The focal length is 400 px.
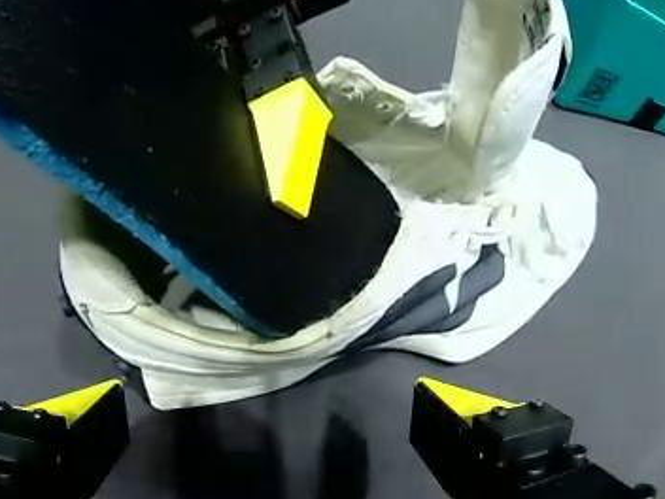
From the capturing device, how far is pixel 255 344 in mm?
118

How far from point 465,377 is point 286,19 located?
0.639ft

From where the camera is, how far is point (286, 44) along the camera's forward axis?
0.125 metres

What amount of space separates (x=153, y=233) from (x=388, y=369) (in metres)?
0.159

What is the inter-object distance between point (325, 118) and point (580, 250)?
0.569 feet

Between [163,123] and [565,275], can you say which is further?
[565,275]

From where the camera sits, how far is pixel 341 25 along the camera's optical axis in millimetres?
335

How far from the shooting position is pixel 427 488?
177 millimetres

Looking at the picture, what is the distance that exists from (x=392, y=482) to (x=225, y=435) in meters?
0.087

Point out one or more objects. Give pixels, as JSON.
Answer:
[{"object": "insole", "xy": [34, 76]}, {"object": "shoe", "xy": [467, 188]}]

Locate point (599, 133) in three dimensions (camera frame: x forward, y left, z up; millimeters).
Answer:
(334, -281, 115)

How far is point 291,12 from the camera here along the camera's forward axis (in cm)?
14.0

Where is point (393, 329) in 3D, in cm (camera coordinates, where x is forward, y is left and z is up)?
(14.9, -2.4, -3.0)

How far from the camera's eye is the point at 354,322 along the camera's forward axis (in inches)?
4.71

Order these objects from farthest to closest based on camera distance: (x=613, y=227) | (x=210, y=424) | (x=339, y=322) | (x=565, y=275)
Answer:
(x=613, y=227)
(x=565, y=275)
(x=210, y=424)
(x=339, y=322)

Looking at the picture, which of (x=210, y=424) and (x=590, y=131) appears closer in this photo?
(x=210, y=424)

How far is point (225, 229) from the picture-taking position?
0.309ft

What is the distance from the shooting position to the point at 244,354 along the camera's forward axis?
119mm
